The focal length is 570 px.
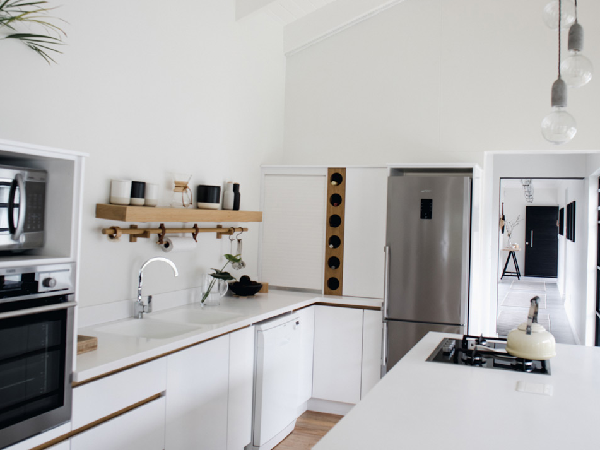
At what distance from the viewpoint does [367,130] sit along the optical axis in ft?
15.9

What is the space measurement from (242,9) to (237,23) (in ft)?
0.37

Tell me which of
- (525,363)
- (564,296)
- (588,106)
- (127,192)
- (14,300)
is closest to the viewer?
(14,300)

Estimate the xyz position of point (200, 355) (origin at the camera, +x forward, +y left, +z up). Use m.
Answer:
(2.76, 0.49, -0.64)

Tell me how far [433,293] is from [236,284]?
55.5 inches

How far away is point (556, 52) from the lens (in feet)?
14.3

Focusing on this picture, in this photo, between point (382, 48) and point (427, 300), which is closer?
point (427, 300)

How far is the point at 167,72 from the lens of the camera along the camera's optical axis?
3425 millimetres

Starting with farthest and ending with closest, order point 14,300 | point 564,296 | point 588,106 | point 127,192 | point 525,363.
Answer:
point 564,296 → point 588,106 → point 127,192 → point 525,363 → point 14,300

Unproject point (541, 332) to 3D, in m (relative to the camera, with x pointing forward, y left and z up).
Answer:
(2.39, -1.00, -0.45)

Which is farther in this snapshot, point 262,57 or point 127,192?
point 262,57

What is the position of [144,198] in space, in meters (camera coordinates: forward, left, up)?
(3.03, 0.84, 0.14)

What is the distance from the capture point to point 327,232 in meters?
4.57

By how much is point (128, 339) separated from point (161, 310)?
86 cm

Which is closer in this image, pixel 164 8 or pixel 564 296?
pixel 164 8

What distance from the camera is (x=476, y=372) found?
88.5 inches

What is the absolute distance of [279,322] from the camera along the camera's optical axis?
356 cm

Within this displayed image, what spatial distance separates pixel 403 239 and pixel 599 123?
172 cm

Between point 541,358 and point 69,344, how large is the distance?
184 centimetres

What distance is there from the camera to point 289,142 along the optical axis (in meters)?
5.07

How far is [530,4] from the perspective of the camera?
447cm

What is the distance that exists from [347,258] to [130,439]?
2.58 m

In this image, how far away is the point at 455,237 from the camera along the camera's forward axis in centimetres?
399
